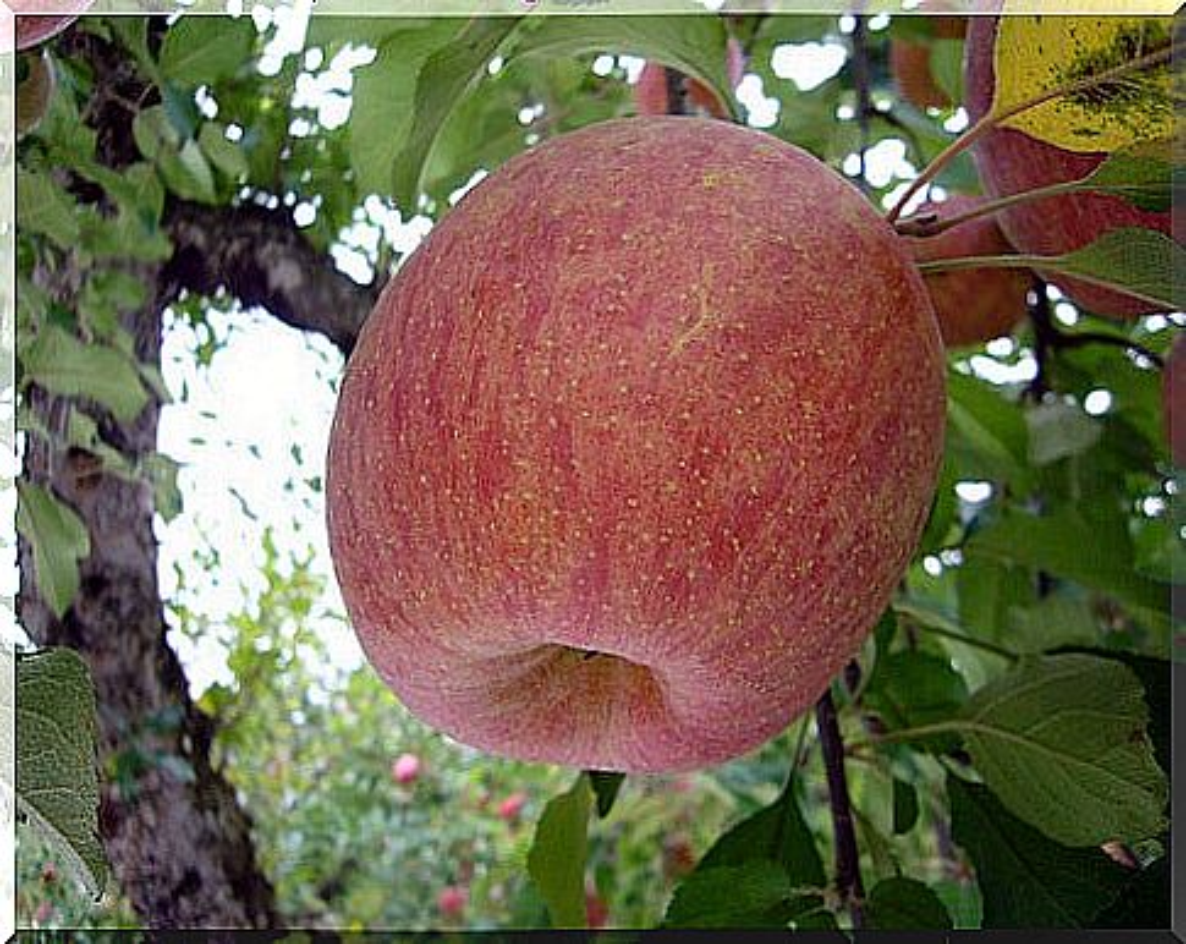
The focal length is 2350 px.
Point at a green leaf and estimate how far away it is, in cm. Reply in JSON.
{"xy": [59, 759], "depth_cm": 33.2}
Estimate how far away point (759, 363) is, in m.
0.31
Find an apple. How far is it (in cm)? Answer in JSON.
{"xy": [637, 448], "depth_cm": 30.4}
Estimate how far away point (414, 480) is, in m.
0.32
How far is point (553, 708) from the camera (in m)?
0.35
